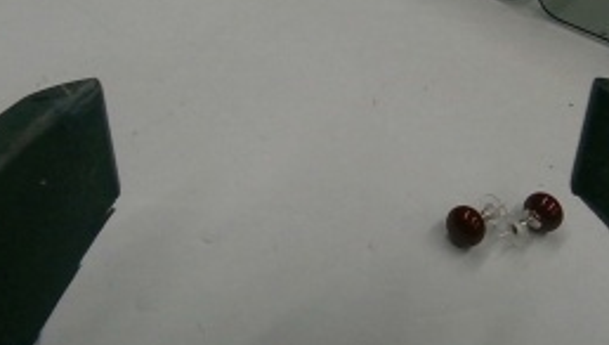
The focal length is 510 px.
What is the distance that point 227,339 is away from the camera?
127 mm

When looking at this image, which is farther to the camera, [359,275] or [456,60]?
[456,60]

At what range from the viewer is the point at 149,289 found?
13.6cm

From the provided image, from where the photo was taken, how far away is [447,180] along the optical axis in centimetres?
16.1

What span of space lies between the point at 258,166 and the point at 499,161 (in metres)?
0.079

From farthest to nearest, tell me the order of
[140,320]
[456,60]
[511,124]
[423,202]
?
[456,60], [511,124], [423,202], [140,320]

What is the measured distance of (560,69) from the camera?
19.9 cm

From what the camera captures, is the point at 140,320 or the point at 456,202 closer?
the point at 140,320

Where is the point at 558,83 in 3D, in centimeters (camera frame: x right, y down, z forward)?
(9.8, -3.4, 19.3)

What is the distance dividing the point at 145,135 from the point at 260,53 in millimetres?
60

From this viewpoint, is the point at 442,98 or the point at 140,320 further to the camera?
the point at 442,98

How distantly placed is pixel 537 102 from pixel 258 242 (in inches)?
4.59

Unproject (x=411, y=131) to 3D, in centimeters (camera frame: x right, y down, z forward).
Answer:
(3.7, -1.4, 17.6)

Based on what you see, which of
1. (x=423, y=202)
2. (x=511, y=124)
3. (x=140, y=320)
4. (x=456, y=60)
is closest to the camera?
(x=140, y=320)

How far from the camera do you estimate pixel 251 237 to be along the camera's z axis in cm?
14.7

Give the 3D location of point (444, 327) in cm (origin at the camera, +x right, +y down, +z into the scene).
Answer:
(3.5, 3.8, 13.0)

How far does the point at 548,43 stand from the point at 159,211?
0.563 feet

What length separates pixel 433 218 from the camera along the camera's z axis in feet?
0.497

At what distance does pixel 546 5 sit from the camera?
22.2 cm

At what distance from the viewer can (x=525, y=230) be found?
0.149 meters

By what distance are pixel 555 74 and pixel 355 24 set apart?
0.084 meters

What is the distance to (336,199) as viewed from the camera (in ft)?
0.511

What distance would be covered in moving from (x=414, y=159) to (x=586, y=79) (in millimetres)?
87
